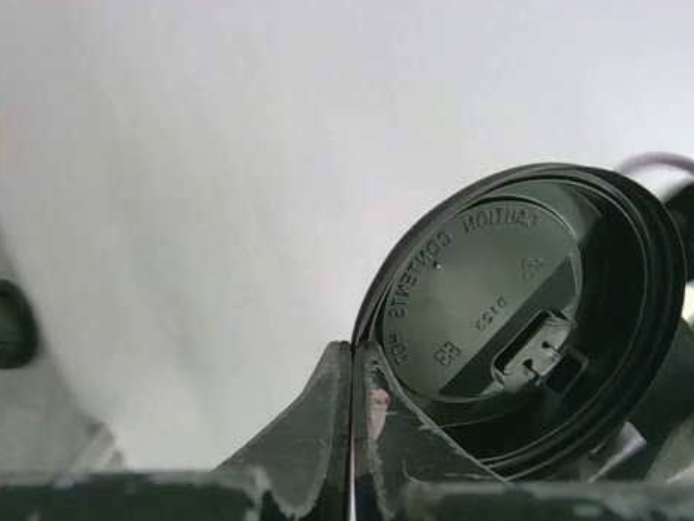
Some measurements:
- Is the spot at (540, 230) at less than 30 cm from the camera? Reply YES or NO.
- YES
- which is nearer, the spot at (386, 351) or the spot at (89, 435)
- the spot at (386, 351)
- Give me the range from the camera to the spot at (83, 459).
- 76.5 cm
